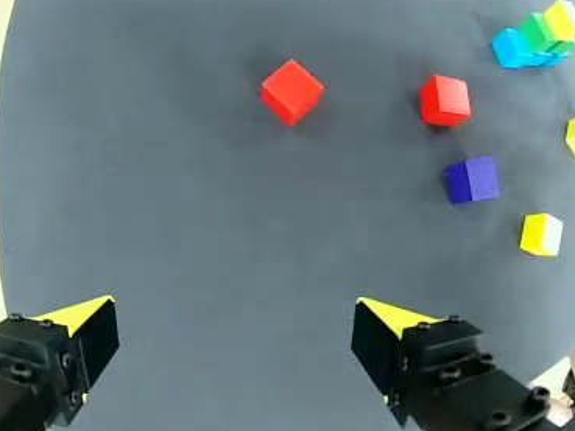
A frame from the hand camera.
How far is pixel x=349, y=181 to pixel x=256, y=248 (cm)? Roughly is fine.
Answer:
I get 8 centimeters.
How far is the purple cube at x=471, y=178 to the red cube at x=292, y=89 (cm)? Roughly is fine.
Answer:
I get 14 centimeters.
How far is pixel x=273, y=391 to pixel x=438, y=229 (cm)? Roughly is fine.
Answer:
I get 17 centimeters.
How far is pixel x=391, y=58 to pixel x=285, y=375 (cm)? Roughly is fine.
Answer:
I get 26 centimeters.
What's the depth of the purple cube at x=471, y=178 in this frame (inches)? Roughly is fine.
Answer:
Depth: 8 inches.
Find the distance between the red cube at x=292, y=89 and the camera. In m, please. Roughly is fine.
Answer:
It's roughly 0.21 meters from the lens.
